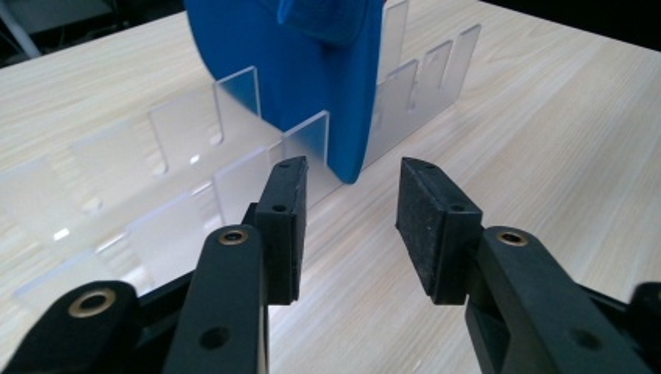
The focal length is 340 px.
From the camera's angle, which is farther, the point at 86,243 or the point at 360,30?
the point at 86,243

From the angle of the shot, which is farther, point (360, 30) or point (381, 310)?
point (381, 310)

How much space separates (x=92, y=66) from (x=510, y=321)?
0.418m

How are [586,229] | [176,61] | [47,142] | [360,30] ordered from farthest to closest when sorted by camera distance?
[176,61]
[47,142]
[586,229]
[360,30]

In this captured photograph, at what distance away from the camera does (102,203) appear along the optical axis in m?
0.184

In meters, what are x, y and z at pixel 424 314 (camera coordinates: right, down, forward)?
(0.048, 0.065, 0.173)

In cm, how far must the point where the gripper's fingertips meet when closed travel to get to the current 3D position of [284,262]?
3.9

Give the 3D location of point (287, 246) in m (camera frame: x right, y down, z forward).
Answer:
(-0.010, 0.014, 0.082)

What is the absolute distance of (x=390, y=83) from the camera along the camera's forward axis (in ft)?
0.682

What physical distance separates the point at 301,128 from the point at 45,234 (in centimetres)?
14.2

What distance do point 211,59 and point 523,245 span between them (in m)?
0.229

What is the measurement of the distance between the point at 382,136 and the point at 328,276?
10.5 cm

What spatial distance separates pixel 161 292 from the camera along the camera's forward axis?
0.225 ft

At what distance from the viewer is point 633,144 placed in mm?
260

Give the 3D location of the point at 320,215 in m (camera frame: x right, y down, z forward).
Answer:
(-0.007, 0.018, 0.214)

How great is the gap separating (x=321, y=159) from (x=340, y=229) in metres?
0.045

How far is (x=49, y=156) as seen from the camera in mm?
251

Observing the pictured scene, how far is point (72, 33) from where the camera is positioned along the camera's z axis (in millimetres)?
1451

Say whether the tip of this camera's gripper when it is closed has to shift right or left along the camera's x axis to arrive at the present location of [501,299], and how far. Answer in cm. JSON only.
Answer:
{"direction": "right", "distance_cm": 2.3}

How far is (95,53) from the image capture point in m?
0.356

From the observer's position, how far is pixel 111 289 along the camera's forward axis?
62 millimetres

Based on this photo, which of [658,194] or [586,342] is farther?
[658,194]

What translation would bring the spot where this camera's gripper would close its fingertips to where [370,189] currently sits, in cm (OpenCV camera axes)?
(1.7, -0.1, 11.7)

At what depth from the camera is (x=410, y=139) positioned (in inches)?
10.33

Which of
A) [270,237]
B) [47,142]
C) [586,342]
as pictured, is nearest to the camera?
[586,342]

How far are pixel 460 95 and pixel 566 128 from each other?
0.288ft

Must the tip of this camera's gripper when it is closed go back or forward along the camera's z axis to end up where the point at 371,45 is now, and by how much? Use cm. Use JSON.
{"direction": "forward", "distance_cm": 2.6}
